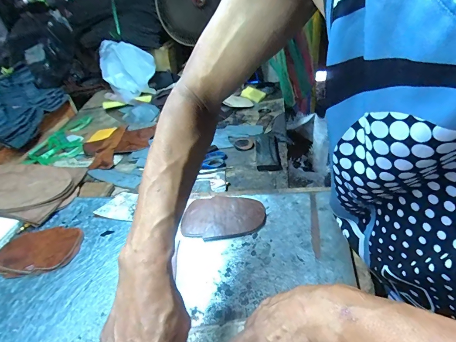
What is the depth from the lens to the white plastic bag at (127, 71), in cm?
112.7
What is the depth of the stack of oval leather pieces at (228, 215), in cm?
51.6
